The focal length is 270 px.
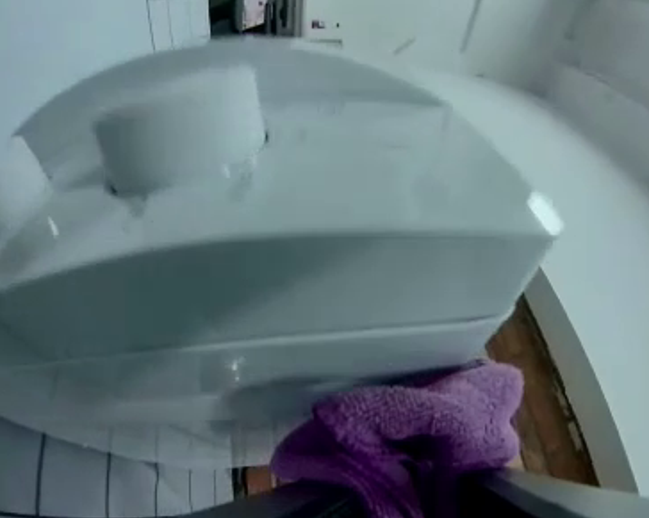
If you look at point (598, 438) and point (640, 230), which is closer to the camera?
point (598, 438)

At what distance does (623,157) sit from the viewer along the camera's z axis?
124.3cm

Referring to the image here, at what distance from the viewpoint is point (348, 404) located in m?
0.075

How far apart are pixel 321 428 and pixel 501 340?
2.009ft

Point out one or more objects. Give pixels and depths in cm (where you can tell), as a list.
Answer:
- microwave [252,235]
- cloth [414,437]: 6.7 cm

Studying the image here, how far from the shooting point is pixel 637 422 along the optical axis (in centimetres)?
20.9

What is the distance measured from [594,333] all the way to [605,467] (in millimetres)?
284

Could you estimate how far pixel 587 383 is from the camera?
309 mm

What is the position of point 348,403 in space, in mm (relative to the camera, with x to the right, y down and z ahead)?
(6, 44, 76)

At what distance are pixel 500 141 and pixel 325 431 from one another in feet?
4.537

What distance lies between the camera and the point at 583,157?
1131mm

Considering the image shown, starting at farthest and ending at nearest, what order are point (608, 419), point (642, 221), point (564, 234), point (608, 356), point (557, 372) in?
point (642, 221) → point (564, 234) → point (557, 372) → point (608, 356) → point (608, 419)

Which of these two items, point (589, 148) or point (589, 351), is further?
point (589, 148)

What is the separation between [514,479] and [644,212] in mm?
1730

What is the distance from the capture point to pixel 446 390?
0.073 metres

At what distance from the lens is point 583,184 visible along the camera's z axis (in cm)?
86.8

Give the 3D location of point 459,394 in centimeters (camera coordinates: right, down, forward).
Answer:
(4.2, 4.3, 7.1)

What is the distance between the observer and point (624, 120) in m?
1.217
